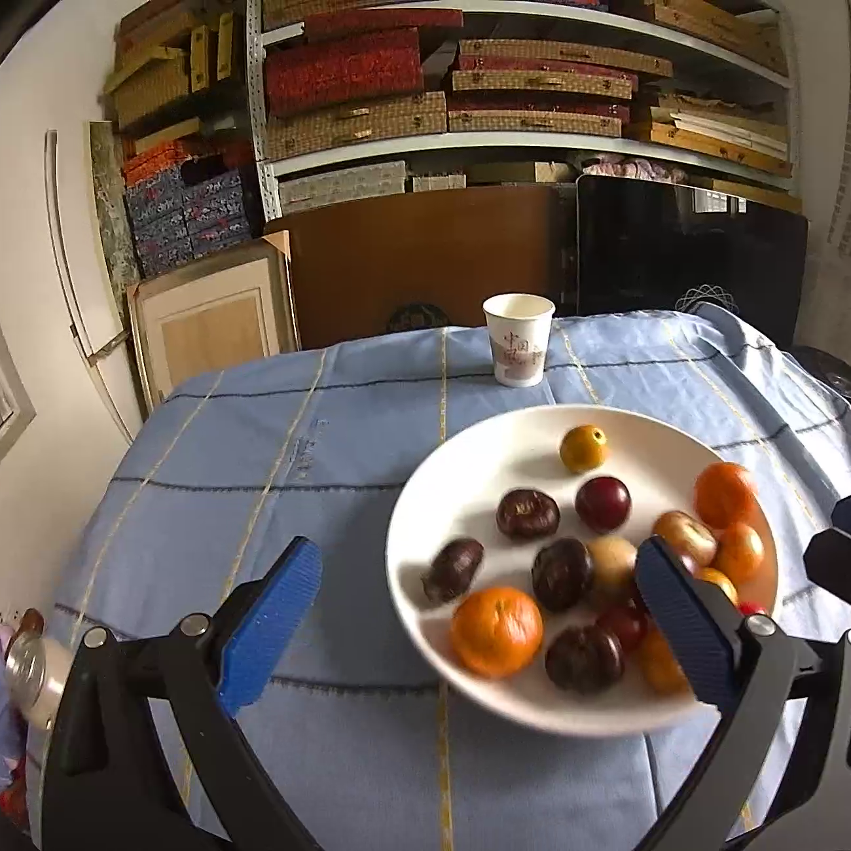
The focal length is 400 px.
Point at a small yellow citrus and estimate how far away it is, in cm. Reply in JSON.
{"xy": [583, 447], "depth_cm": 29.1}
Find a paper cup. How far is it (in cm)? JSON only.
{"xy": [518, 339], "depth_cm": 38.9}
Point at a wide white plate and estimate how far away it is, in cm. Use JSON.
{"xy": [484, 446], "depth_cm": 31.1}
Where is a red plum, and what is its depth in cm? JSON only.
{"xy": [603, 503], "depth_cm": 24.8}
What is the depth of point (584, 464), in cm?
29.4
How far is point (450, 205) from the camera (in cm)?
103.6
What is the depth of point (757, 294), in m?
1.137
